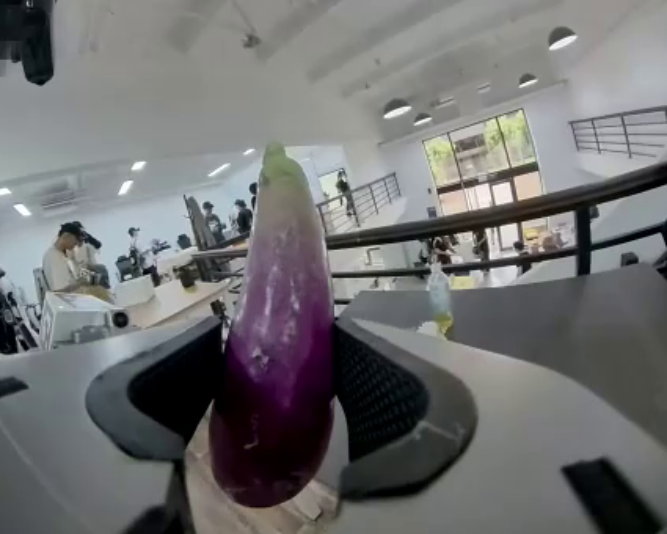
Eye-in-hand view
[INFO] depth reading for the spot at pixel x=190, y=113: 2.1 metres
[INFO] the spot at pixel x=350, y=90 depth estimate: 4.5 metres
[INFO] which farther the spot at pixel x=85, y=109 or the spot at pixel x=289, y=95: the spot at pixel x=289, y=95
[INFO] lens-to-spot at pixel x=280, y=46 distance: 2.6 metres
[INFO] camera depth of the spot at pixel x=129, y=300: 1.8 metres
